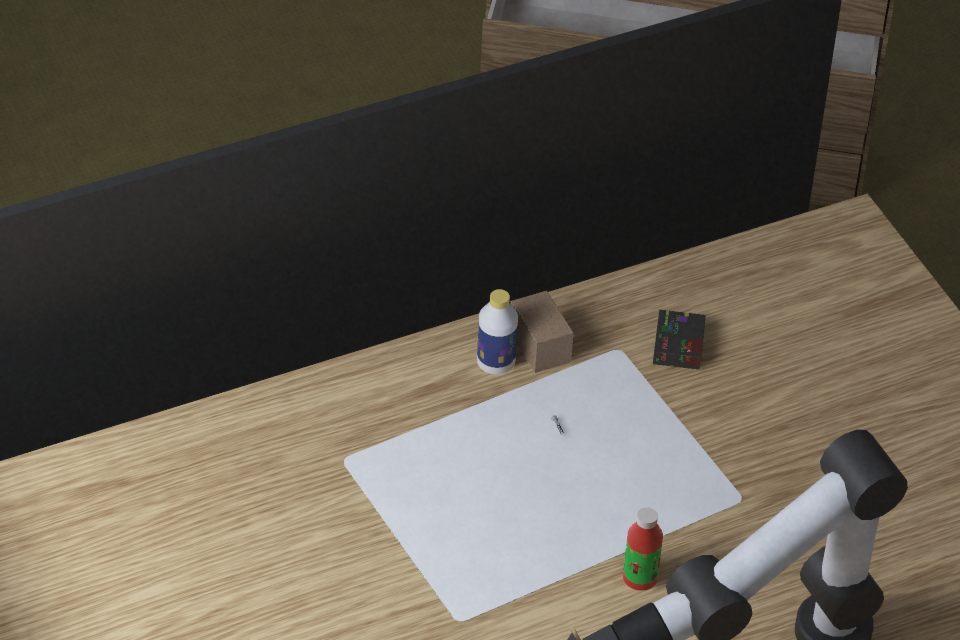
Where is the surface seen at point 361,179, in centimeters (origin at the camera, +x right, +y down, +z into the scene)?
(-18.6, -22.0, 482.5)

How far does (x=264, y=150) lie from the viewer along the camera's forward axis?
468.7 cm

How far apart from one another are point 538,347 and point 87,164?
1.931 meters

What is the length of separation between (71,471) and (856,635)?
1.196 meters

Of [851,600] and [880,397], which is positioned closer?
[851,600]

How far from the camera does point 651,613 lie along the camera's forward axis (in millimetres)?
4193

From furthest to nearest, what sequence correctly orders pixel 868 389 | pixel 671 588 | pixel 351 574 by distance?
pixel 868 389 → pixel 351 574 → pixel 671 588

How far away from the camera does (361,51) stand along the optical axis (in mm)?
6708

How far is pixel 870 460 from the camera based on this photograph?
417.7 cm

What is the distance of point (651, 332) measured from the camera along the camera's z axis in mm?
4876

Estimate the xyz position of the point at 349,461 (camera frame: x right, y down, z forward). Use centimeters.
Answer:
(-19.8, 21.5, 466.1)

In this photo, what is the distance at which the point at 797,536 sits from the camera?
4.186 meters

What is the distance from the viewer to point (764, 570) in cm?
419.1

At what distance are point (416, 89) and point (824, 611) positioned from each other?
2.515 meters

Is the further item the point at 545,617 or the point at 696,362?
the point at 696,362

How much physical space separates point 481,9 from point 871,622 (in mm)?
2694

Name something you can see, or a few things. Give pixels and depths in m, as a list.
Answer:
- box (679, 339): 4.827 m

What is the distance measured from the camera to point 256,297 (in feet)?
16.094
